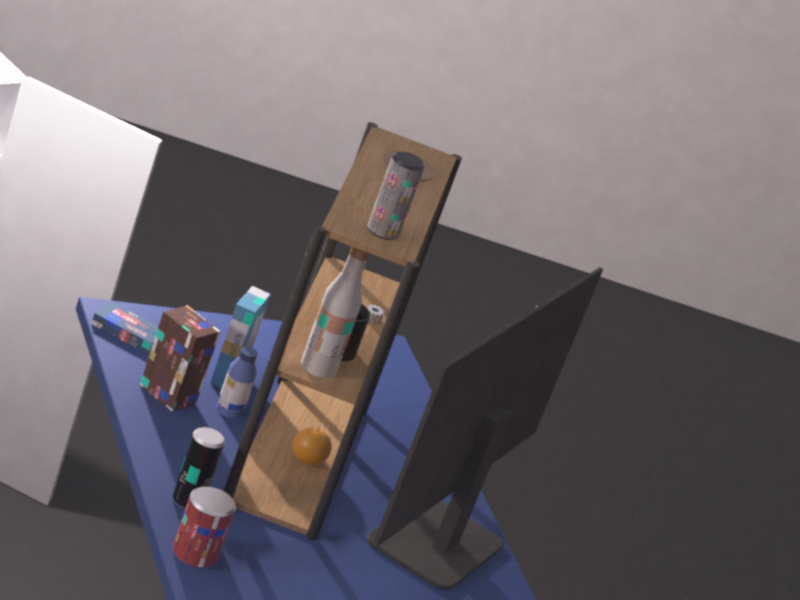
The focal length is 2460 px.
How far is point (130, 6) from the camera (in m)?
6.909
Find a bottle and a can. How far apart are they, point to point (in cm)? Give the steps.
Bottle: pixel (336, 318), depth ≈ 388.2 cm
Can: pixel (204, 527), depth ≈ 382.3 cm
Gap in the image plane ≈ 38.3 cm
Depth gap = 388.2 - 382.3 = 5.9 cm
Distance = √(gap in the image plane² + depth gap²) = √(38.3² + 5.9²) = 38.8 cm
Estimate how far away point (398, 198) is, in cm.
378.6
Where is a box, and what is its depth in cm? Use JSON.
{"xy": [241, 331], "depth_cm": 428.3}
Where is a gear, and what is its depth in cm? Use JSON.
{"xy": [375, 314], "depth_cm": 412.7}
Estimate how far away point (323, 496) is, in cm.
399.1
